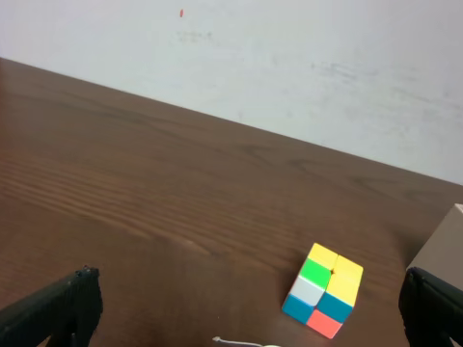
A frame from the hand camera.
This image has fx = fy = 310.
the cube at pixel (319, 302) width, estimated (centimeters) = 4.9
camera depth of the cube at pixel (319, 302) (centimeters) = 26.0
